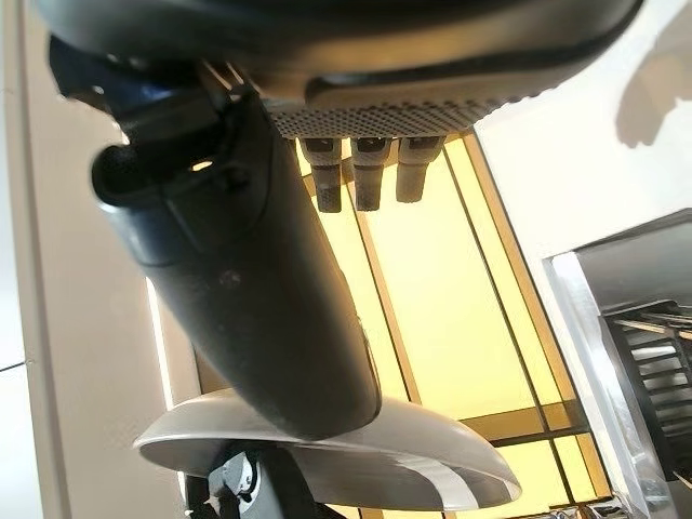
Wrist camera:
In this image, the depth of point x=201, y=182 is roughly 2 in.
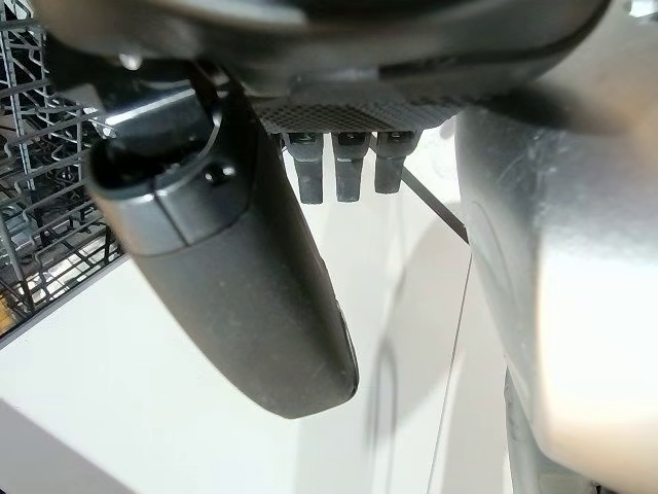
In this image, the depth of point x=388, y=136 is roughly 5 in.
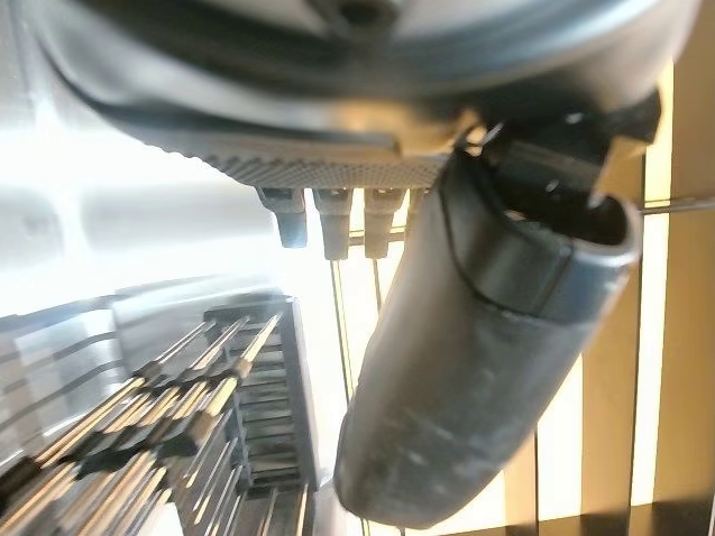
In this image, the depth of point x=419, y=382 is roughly 2 in.
